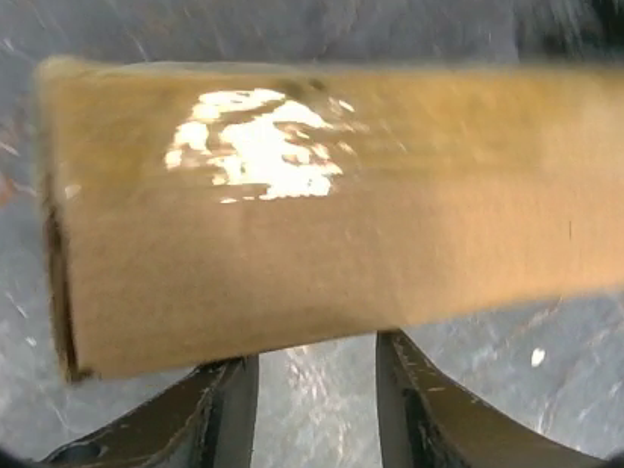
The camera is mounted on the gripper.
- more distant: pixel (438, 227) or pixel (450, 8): pixel (450, 8)
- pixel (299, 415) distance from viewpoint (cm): 21.4
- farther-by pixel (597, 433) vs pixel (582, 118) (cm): 13.2
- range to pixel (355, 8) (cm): 21.8
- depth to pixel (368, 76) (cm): 11.5
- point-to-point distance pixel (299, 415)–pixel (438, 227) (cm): 11.7
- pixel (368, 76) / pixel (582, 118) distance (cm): 5.5
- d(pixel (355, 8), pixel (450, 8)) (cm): 4.1
